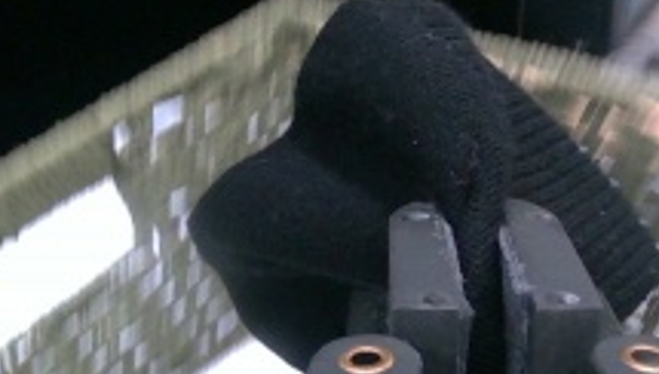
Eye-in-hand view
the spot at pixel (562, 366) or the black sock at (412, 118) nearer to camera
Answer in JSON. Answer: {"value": "spot at pixel (562, 366)"}
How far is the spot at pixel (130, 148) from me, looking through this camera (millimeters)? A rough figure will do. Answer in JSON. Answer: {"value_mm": 217}
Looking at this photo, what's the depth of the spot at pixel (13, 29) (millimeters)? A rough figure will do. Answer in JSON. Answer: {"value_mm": 1100}
